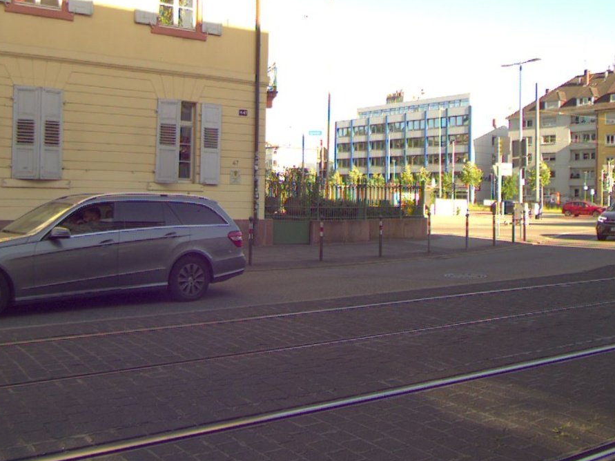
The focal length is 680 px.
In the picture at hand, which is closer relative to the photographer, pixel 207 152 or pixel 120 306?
pixel 120 306

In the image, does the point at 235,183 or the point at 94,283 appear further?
the point at 235,183

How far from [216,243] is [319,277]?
2.64m

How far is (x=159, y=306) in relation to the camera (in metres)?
8.92

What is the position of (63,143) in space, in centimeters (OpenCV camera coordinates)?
(-572, -196, 1542)

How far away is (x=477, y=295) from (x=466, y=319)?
194 centimetres

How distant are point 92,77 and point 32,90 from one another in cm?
151

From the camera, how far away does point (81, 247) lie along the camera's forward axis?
338 inches

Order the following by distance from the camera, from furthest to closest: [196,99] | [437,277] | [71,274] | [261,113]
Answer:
1. [261,113]
2. [196,99]
3. [437,277]
4. [71,274]

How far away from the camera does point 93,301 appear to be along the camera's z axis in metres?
9.01

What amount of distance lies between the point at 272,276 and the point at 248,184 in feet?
21.7

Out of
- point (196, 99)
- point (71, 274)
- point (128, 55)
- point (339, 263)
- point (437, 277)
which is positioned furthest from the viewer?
point (196, 99)

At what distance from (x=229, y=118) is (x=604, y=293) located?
34.8 ft

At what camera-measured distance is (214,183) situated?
17.8 metres

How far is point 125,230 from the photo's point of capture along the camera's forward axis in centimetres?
906

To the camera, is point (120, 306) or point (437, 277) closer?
point (120, 306)

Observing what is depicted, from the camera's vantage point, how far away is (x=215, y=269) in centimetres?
1000

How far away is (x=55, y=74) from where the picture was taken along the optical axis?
15.2 metres

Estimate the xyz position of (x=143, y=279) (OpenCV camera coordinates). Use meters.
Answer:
(-2.26, 0.65, 9.18)

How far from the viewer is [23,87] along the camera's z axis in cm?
1470

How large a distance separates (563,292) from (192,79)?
10.7m

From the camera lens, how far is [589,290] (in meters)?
10.4

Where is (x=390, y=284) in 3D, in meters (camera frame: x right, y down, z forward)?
(1.31, 0.83, 11.19)
